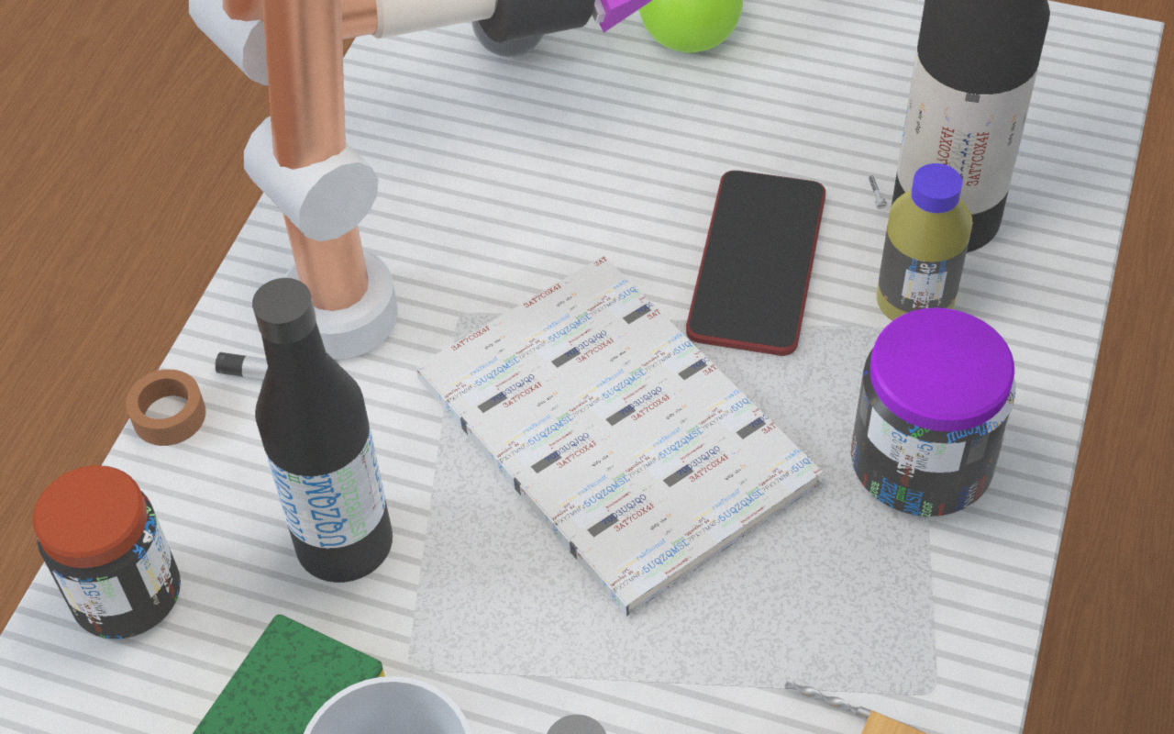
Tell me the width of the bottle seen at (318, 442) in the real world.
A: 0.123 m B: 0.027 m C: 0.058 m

C

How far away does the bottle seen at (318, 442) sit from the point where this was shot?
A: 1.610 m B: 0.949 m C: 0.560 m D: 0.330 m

B

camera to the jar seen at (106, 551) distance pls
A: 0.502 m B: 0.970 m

B

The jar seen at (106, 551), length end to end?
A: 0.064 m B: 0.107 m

B

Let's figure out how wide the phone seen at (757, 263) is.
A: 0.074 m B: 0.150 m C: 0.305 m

A

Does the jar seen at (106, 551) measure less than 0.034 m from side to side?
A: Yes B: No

B

